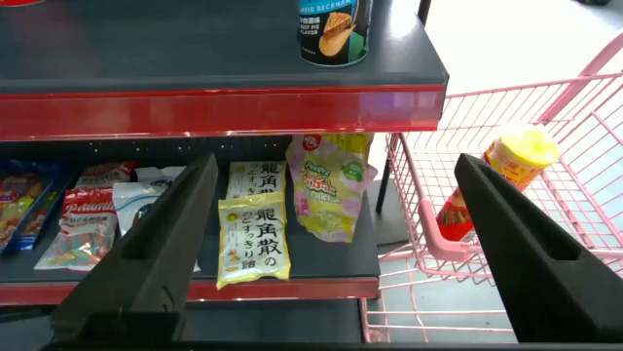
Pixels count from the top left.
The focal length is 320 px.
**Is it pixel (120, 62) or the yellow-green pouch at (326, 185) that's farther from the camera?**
Comparing the yellow-green pouch at (326, 185) and pixel (120, 62), the more distant object is the yellow-green pouch at (326, 185).

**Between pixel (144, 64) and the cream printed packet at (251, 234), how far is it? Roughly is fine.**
The vector from the cream printed packet at (251, 234) to pixel (144, 64) has a length of 39 cm.

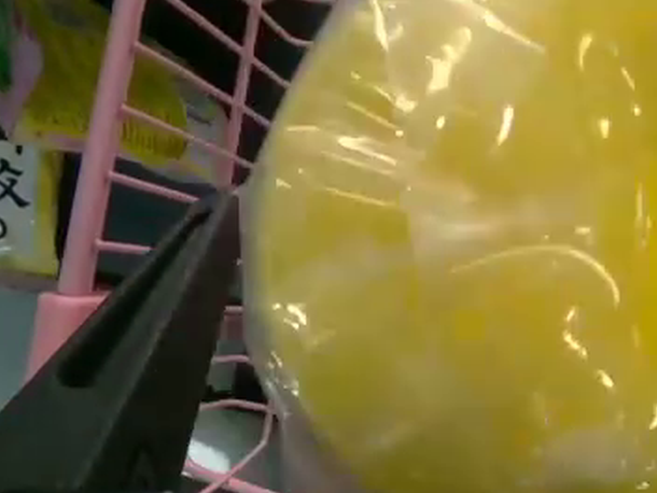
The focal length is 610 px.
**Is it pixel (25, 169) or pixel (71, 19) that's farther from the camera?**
Comparing pixel (71, 19) and pixel (25, 169), the more distant object is pixel (25, 169).

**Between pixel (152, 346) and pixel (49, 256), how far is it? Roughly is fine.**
The vector from pixel (49, 256) to pixel (152, 346) has a length of 40 cm.

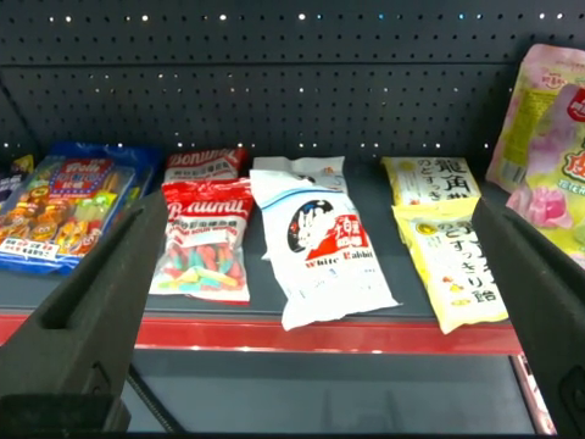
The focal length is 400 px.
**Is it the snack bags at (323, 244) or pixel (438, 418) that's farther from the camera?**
Comparing pixel (438, 418) and the snack bags at (323, 244), the more distant object is pixel (438, 418).

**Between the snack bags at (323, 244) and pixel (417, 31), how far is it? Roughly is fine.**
The vector from pixel (417, 31) to the snack bags at (323, 244) has a length of 29 cm.

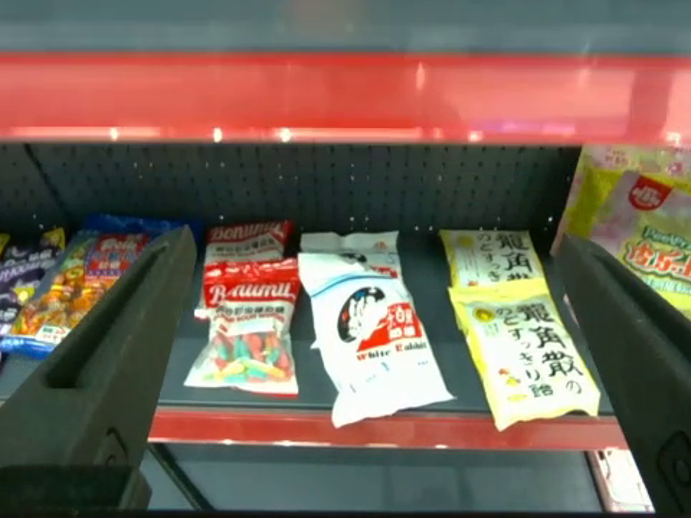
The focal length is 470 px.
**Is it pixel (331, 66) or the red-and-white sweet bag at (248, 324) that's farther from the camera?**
Comparing the red-and-white sweet bag at (248, 324) and pixel (331, 66), the more distant object is the red-and-white sweet bag at (248, 324).

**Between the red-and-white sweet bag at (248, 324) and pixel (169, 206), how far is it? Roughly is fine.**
The vector from pixel (169, 206) to the red-and-white sweet bag at (248, 324) has a length of 24 cm.

